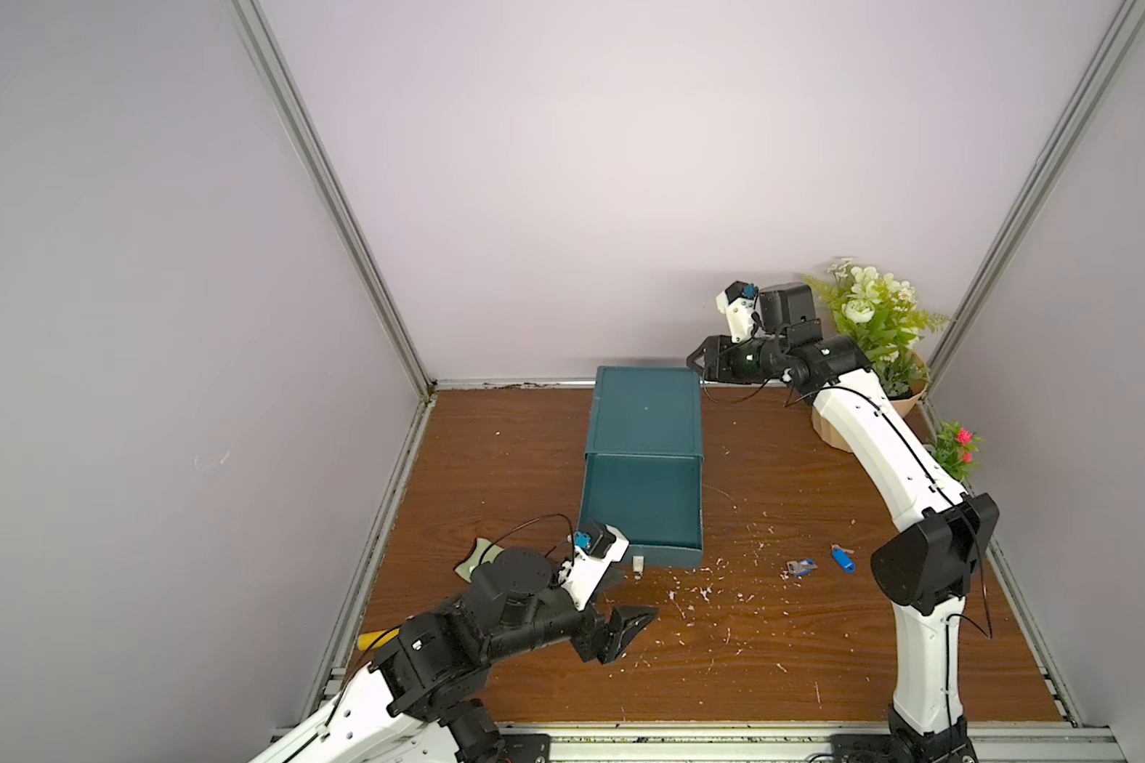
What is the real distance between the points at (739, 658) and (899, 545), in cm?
41.4
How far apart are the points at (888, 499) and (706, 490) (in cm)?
50.5
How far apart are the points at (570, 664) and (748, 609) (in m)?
0.308
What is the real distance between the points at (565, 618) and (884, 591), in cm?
35.4
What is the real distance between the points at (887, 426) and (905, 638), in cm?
25.6
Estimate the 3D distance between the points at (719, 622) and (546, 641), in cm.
40.4
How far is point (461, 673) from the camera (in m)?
0.484
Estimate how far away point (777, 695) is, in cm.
81.1
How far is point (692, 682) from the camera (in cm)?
82.4
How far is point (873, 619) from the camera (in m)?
0.885
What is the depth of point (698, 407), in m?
0.890
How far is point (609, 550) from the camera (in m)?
0.581
